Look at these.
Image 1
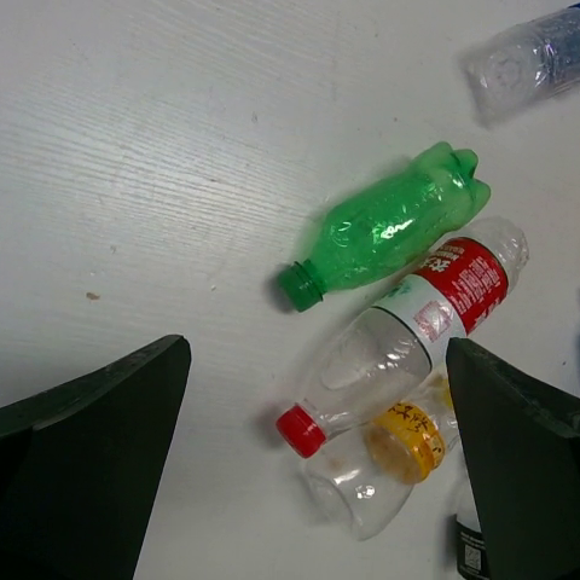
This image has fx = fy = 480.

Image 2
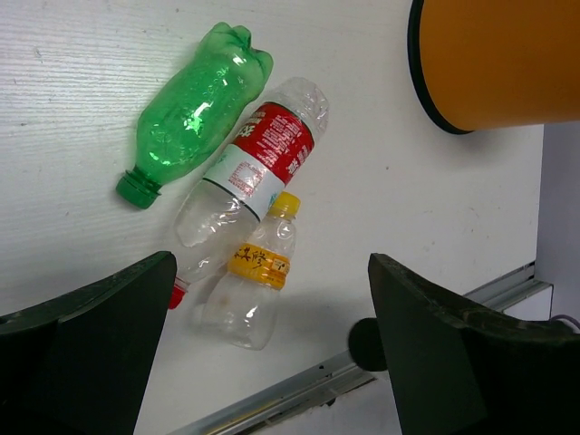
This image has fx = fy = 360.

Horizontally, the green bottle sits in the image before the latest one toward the right.
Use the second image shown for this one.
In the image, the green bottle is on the left.
